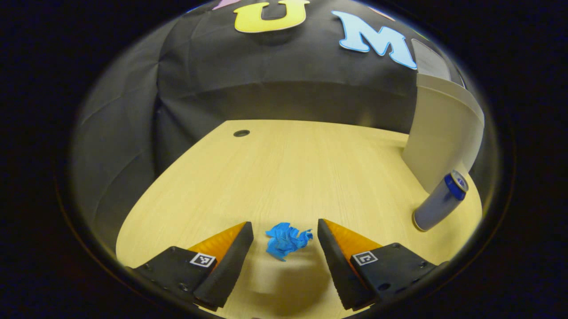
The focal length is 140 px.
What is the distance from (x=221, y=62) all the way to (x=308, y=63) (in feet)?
1.16

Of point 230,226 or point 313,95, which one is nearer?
point 230,226

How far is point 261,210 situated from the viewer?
0.21m

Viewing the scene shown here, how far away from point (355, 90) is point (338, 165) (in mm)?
365

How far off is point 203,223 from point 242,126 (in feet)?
1.39

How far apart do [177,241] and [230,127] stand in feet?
1.55

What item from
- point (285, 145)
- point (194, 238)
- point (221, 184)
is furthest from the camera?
point (285, 145)

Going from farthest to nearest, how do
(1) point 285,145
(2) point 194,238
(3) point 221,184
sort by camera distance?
1. (1) point 285,145
2. (3) point 221,184
3. (2) point 194,238

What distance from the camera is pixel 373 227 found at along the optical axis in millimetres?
169

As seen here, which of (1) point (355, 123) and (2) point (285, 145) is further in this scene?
(1) point (355, 123)

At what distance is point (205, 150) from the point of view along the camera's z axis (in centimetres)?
36.1

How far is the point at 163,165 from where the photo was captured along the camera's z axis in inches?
29.36

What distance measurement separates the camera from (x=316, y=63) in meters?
0.38

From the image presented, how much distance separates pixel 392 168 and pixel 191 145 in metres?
0.94

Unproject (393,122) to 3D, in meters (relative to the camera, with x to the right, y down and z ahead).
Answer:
(0.476, -0.200, 0.456)

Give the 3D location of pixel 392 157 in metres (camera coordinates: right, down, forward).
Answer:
(0.322, -0.021, 0.330)

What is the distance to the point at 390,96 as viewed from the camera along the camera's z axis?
0.38m

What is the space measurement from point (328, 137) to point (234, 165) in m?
0.29

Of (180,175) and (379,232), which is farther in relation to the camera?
(180,175)

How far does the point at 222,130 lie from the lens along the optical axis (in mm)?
477

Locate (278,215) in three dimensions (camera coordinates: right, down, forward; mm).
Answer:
(-8, 91, 201)

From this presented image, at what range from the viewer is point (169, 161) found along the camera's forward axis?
2.484 feet

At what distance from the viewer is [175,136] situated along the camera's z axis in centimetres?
65.9
